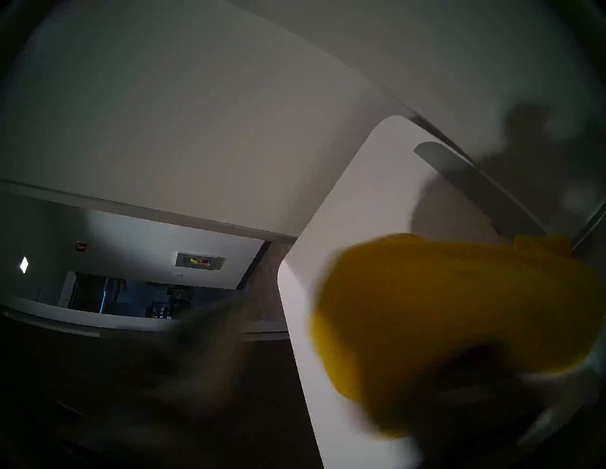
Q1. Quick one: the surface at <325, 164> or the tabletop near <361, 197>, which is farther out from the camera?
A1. The surface at <325, 164>.

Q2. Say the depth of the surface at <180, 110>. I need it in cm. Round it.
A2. 36 cm.

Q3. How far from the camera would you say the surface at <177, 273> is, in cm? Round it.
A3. 317 cm.

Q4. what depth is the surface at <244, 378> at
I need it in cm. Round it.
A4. 116 cm.

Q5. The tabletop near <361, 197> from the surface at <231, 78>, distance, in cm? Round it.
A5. 30 cm.

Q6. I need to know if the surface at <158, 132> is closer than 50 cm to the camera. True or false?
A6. True.

